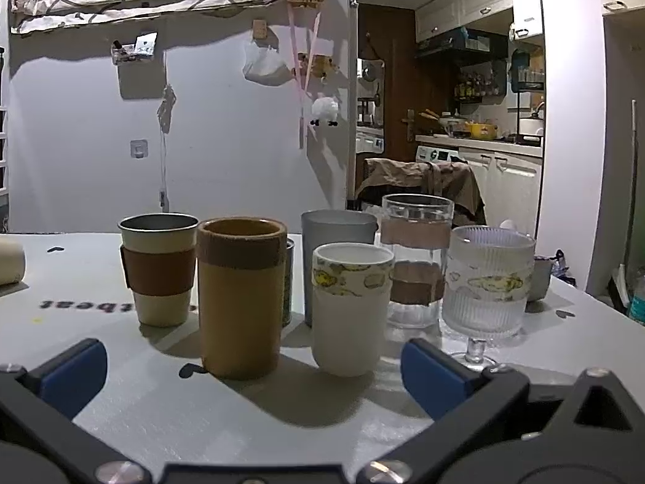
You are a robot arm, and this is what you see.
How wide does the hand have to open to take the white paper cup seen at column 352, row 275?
Somewhere near 5.7 centimeters.
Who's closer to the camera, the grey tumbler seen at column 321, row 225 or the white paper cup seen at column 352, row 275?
Should be the white paper cup.
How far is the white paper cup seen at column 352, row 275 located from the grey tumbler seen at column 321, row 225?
10.5 centimeters
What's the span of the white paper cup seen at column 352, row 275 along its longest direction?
My estimate is 10.9 centimeters.
